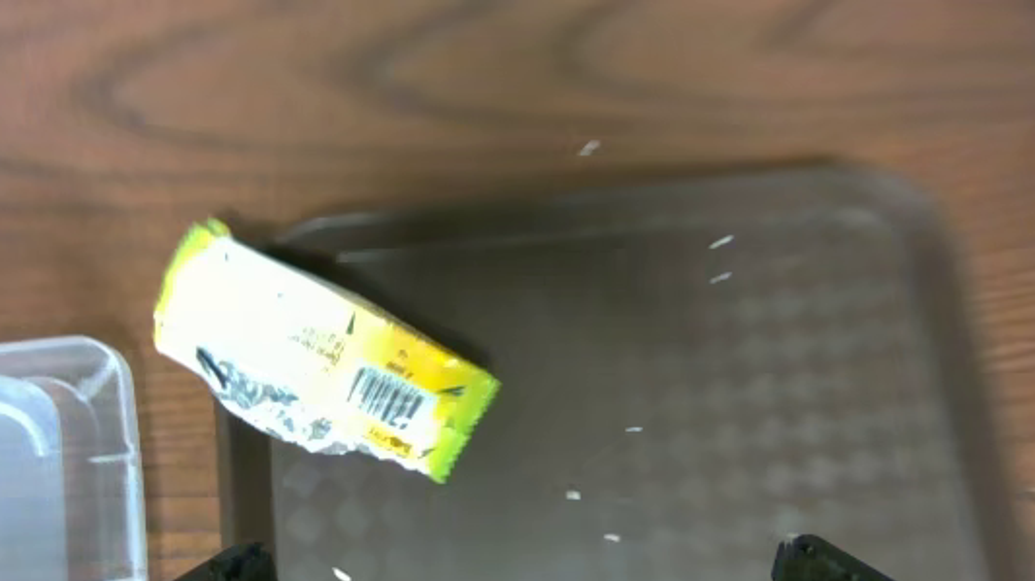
the yellow-green snack wrapper @ [317, 368] width (real) = 5.8 centimeters
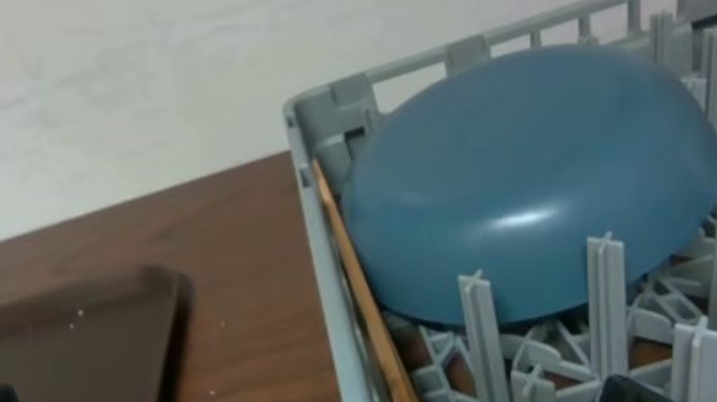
the dark blue dish @ [554, 150] width (real) = 17.2 centimeters
